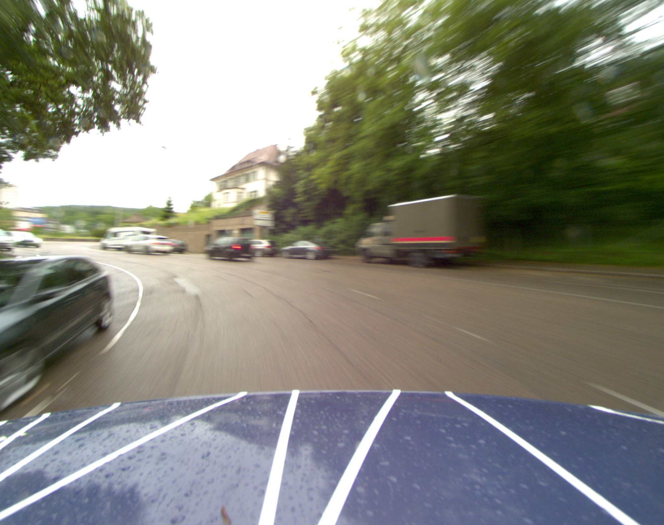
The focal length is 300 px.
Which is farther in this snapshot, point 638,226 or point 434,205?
point 638,226

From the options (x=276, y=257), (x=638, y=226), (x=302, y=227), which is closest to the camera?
(x=638, y=226)

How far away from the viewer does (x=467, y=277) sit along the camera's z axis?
39.1 ft

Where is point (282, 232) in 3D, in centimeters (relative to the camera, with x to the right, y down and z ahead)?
(-565, -329, 3246)

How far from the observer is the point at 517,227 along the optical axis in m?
16.6

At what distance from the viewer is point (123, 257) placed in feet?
62.9

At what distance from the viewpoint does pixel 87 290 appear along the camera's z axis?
4.68 m

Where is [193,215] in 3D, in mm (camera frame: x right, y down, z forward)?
(-19438, -6436, 39158)

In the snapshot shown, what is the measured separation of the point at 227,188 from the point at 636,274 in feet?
148

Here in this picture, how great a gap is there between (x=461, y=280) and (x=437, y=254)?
2455 millimetres

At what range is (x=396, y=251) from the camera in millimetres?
15484

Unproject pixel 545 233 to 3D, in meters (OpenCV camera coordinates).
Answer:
(9.56, -1.36, 14.83)

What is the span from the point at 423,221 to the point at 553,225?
27.4ft

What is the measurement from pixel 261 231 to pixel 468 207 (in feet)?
69.3

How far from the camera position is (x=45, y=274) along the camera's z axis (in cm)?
381

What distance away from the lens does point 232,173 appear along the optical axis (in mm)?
47654

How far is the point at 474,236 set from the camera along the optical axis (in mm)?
13403

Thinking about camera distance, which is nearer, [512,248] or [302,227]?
[512,248]

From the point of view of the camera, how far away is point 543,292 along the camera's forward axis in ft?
28.3

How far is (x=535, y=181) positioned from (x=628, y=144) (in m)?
3.55

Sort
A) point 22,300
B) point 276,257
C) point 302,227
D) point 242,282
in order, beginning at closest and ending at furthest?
point 22,300, point 242,282, point 276,257, point 302,227

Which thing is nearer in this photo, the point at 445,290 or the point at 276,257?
the point at 445,290

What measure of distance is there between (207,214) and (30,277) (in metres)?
38.8
